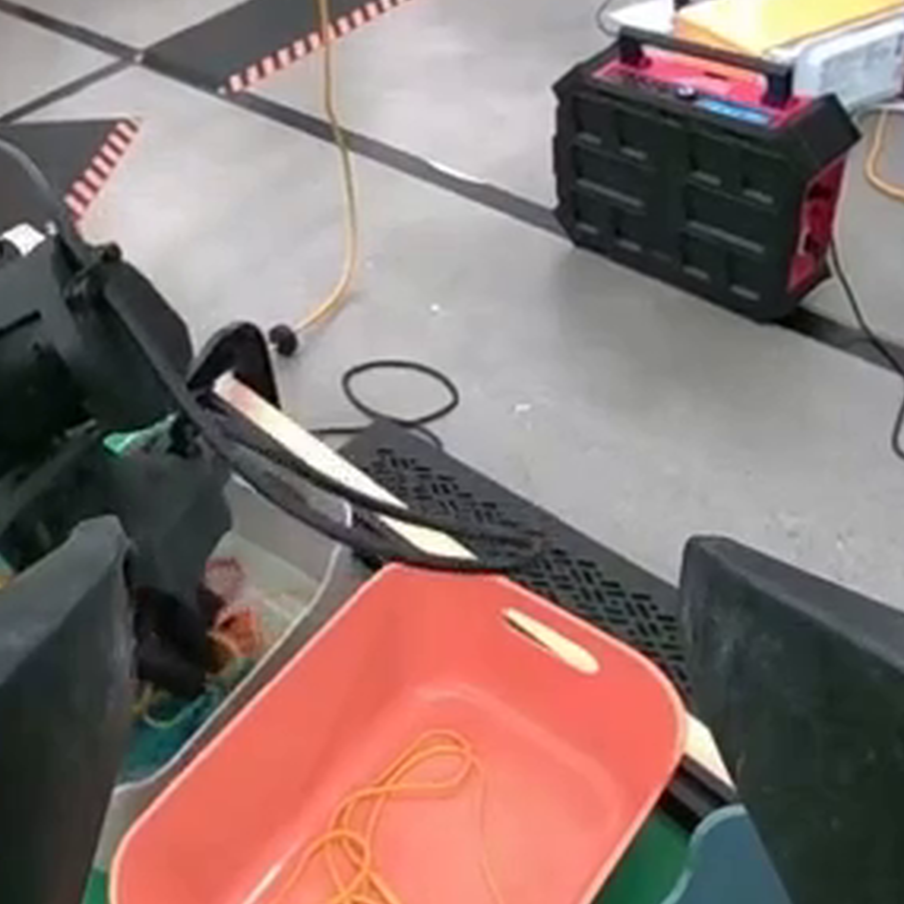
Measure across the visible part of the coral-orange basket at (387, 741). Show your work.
Physical size ≈ 19.2 cm
Edge pixels: (188, 761), (678, 761)
Apparent size = 678 - 188 = 490 px
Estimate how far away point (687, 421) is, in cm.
177.2
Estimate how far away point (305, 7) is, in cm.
345.5
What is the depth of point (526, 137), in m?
2.589
